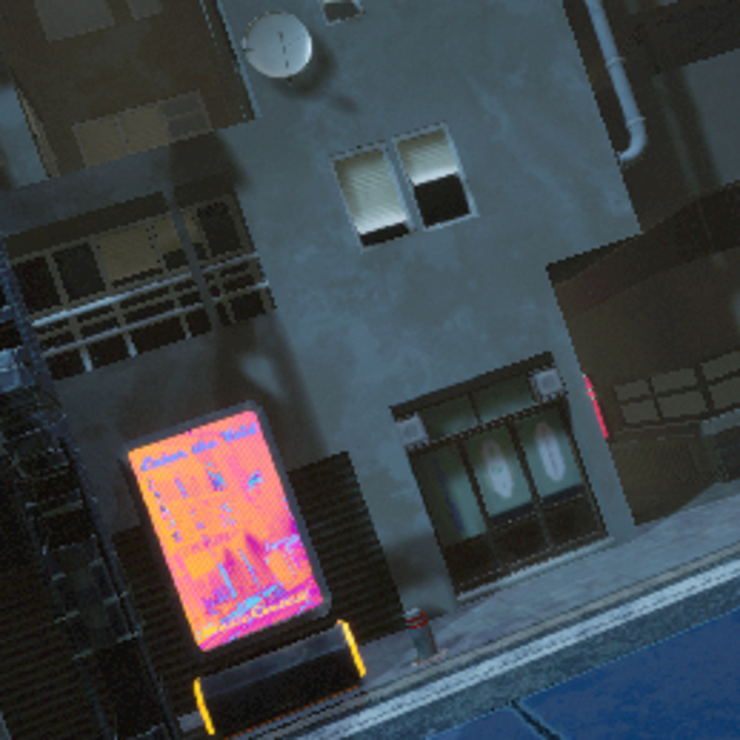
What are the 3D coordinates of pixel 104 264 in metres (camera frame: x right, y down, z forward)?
(-3.61, -1.38, 13.00)

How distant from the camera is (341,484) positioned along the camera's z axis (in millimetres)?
12120

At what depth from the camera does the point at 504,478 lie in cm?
1265

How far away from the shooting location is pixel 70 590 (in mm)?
9492

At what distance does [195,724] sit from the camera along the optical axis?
10858mm

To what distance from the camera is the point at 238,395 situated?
1202cm

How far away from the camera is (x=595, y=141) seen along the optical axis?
42.5 ft

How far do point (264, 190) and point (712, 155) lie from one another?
24.2 ft

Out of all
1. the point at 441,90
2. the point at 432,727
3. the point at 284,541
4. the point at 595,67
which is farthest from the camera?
the point at 595,67

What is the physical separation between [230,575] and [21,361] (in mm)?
3903

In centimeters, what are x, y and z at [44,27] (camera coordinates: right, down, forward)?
(-562, -588, 1700)

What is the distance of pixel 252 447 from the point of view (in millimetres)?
11964

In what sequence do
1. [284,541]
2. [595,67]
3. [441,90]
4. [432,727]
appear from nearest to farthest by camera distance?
[432,727] < [284,541] < [441,90] < [595,67]

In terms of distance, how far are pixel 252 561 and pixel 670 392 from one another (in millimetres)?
8211

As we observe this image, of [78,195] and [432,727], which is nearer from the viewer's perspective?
[432,727]

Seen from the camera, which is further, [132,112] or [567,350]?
[132,112]

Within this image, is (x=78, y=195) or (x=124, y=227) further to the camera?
(x=124, y=227)

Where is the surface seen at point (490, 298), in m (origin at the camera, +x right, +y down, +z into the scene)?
(1.67, -0.92, 12.54)

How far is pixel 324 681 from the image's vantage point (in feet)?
32.2

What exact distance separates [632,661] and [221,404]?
10.6m

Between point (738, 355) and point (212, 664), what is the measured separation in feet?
31.8

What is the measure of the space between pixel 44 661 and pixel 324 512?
3961mm

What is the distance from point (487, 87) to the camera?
12.9m
